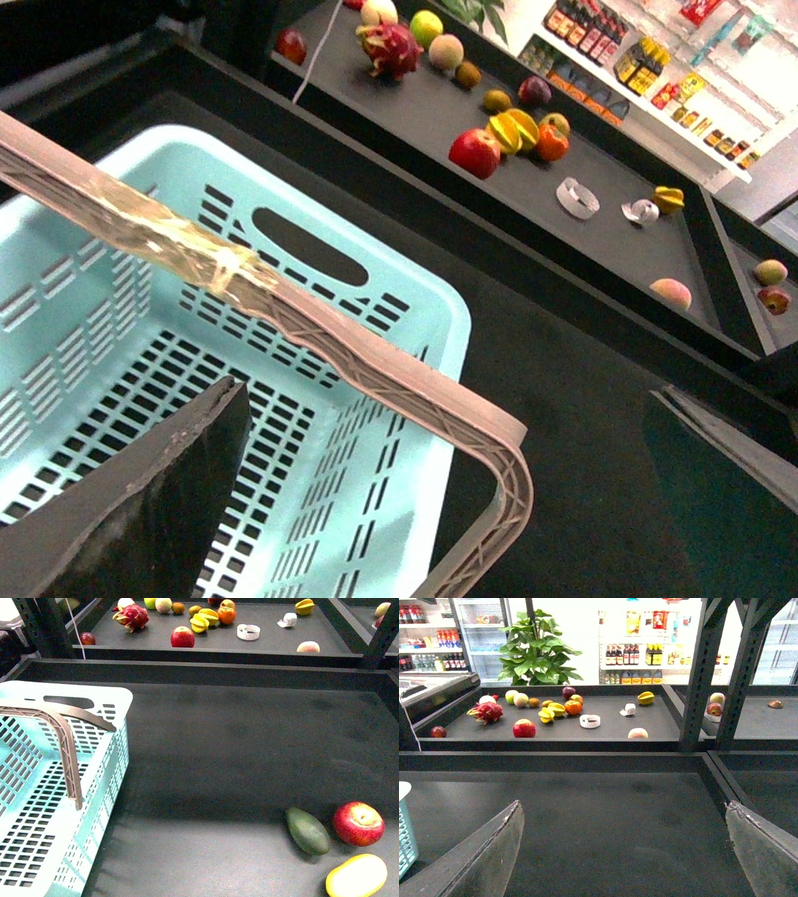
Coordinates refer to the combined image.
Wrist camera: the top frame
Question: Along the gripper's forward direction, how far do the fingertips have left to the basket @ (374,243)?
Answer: 0.300 metres.

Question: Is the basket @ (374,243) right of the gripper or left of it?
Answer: Left.

